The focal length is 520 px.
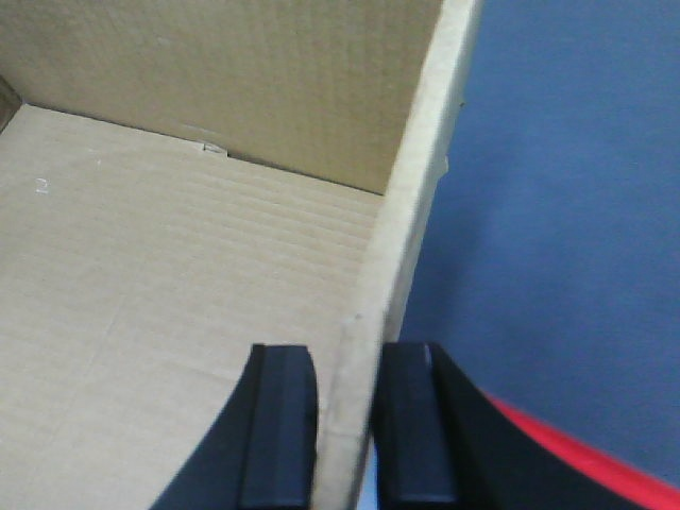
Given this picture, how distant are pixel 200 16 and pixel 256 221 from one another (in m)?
0.121

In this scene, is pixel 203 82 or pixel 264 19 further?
pixel 203 82

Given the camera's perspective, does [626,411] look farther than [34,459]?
Yes

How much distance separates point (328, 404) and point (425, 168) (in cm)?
5.1

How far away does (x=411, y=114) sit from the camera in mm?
114

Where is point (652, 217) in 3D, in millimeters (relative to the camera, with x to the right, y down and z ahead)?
(264, -18, 447)

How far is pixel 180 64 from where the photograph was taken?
275mm

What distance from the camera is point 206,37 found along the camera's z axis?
0.817 feet

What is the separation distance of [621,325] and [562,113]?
21.0cm

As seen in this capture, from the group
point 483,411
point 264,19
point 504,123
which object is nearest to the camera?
point 483,411

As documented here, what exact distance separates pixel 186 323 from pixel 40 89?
18.7 cm

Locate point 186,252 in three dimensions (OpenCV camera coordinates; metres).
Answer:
(-0.090, 0.008, 0.311)

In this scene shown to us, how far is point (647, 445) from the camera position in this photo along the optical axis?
0.368m

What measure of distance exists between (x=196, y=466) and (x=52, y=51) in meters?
0.302

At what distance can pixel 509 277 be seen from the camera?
42.9cm

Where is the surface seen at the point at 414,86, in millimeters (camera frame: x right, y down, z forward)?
(31, -64, 221)

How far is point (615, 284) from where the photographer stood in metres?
0.422

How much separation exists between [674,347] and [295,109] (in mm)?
335

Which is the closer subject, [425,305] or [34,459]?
[34,459]

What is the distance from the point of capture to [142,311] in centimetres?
29.8

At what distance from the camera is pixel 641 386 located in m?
0.387

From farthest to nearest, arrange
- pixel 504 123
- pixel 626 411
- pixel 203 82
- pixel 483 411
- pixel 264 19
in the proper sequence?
pixel 504 123 → pixel 626 411 → pixel 203 82 → pixel 264 19 → pixel 483 411

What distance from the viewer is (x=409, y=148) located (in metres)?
0.112
